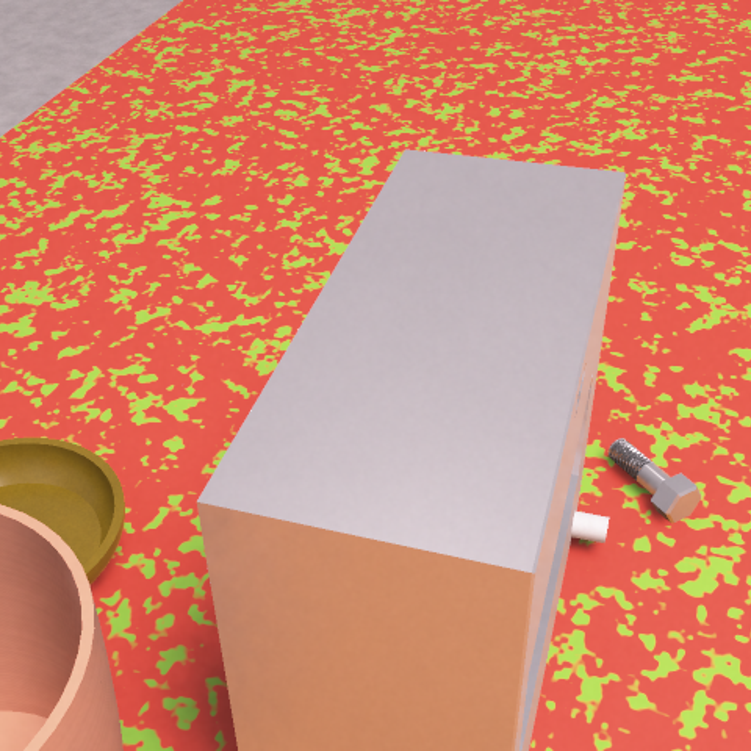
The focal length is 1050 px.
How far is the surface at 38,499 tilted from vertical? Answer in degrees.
90
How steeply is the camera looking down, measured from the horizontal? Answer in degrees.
38
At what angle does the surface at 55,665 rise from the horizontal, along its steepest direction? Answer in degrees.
84
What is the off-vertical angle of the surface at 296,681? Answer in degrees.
0
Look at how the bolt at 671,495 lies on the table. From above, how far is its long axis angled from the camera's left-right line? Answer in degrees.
59
